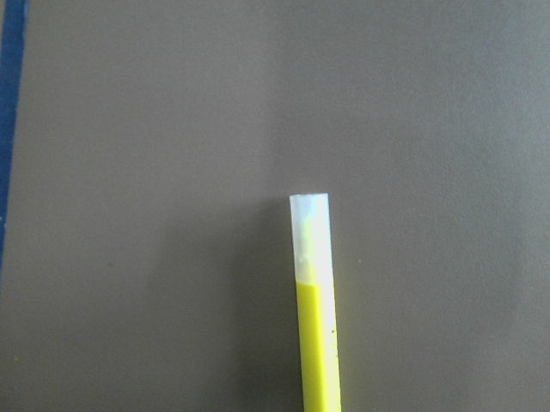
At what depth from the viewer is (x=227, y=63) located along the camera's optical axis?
16.5 cm

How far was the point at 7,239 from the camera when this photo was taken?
16.9 centimetres

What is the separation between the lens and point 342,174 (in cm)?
16.8

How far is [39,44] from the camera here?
16.4 cm

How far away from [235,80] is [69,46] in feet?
0.230

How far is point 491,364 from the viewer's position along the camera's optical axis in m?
0.173

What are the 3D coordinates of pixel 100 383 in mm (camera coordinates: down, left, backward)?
(78, 77, -173)

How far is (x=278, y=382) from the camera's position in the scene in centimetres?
17.3

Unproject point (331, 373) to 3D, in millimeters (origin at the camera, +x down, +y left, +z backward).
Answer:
(69, -22, -161)

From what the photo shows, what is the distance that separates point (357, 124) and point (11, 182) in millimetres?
148

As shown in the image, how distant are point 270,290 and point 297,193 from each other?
43mm

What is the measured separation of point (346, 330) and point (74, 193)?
0.130 m

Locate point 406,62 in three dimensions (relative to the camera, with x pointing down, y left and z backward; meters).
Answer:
(-0.059, -0.054, -0.165)

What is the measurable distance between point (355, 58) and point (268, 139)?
1.93 inches

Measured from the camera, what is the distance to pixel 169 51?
0.540 feet

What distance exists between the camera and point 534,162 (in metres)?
0.168

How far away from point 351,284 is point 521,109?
0.103 meters

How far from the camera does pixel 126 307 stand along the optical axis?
17.1cm
